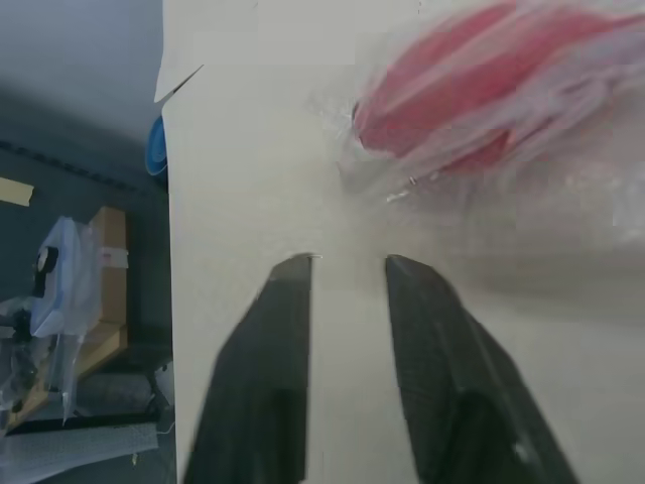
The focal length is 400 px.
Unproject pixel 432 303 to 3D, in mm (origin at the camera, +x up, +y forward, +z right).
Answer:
(-11, 72, 20)

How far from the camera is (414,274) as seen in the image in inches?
3.22

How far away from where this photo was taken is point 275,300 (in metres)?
0.07

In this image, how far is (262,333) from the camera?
0.07 metres

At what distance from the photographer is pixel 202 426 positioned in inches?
2.33

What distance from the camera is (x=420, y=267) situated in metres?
0.09

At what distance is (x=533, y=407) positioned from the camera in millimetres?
60

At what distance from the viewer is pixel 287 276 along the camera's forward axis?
78 millimetres

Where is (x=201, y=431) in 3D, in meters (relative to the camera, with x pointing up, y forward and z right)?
(-0.028, 0.058, -0.018)

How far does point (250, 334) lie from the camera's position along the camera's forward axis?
6.8 cm

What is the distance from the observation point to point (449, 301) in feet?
0.24
